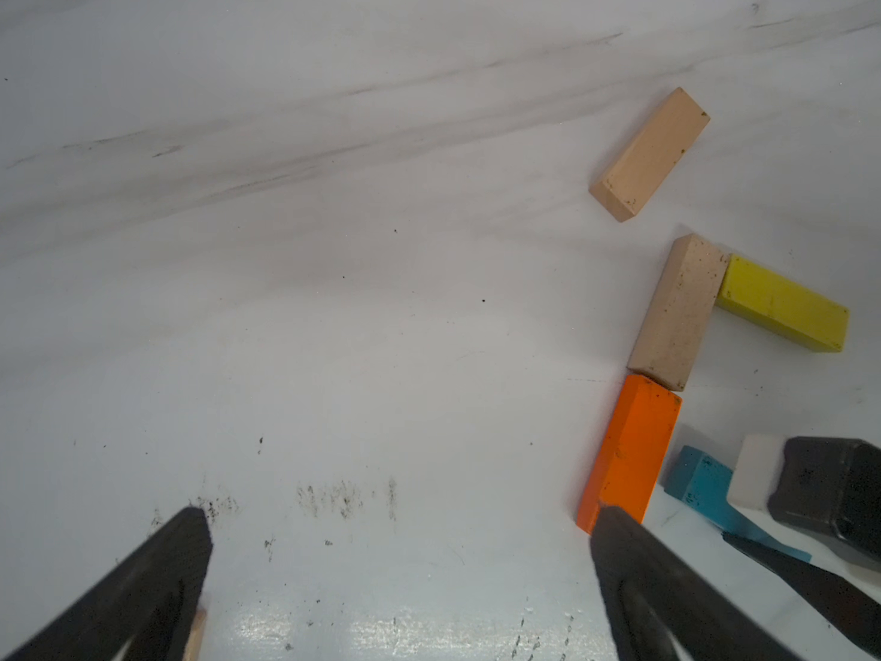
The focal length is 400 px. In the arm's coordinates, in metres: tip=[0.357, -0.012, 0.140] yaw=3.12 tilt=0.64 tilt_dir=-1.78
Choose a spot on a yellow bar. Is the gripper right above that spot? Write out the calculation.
Yellow bar: pixel (761, 296)
Spot straight below the gripper: (371, 441)
Offset right in the image ≈ 0.240 m
Offset up in the image ≈ 0.076 m
Image right, in the arm's axes = (cos(yaw), sin(yaw)) = (cos(3.12), sin(3.12)) = (-1.000, 0.022)
Image up, in the arm's axes = (-sin(yaw), cos(yaw)) = (-0.022, -1.000)
Move = offset right × image right + offset up × image up = 0.240 × (-1.000, 0.022) + 0.076 × (-0.022, -1.000) = (-0.242, -0.071) m
New position = tip + move = (0.357, -0.012) + (-0.242, -0.071) = (0.115, -0.083) m
Distance to move = √((-0.242)² + (-0.071)²) = 0.252 m
Lined up (within 0.02 m)? 0.252 ≥ 0.02, so no
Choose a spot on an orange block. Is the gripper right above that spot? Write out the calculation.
Orange block: pixel (633, 449)
Spot straight below the gripper: (371, 441)
Offset right in the image ≈ 0.146 m
Offset up in the image ≈ -0.006 m
Image right, in the arm's axes = (cos(yaw), sin(yaw)) = (cos(3.12), sin(3.12)) = (-1.000, 0.022)
Image up, in the arm's axes = (-sin(yaw), cos(yaw)) = (-0.022, -1.000)
Move = offset right × image right + offset up × image up = 0.146 × (-1.000, 0.022) + (-0.006) × (-0.022, -1.000) = (-0.146, 0.009) m
New position = tip + move = (0.357, -0.012) + (-0.146, 0.009) = (0.211, -0.003) m
Distance to move = √((-0.146)² + 0.009²) = 0.146 m
Lined up (within 0.02 m)? 0.146 ≥ 0.02, so no
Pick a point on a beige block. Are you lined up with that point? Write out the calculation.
Beige block: pixel (665, 351)
Spot straight below the gripper: (371, 441)
Offset right in the image ≈ 0.170 m
Offset up in the image ≈ 0.045 m
Image right, in the arm's axes = (cos(yaw), sin(yaw)) = (cos(3.12), sin(3.12)) = (-1.000, 0.022)
Image up, in the arm's axes = (-sin(yaw), cos(yaw)) = (-0.022, -1.000)
Move = offset right × image right + offset up × image up = 0.170 × (-1.000, 0.022) + 0.045 × (-0.022, -1.000) = (-0.171, -0.041) m
New position = tip + move = (0.357, -0.012) + (-0.171, -0.041) = (0.186, -0.053) m
Distance to move = √((-0.171)² + (-0.041)²) = 0.176 m
Lined up (within 0.02 m)? 0.176 ≥ 0.02, so no
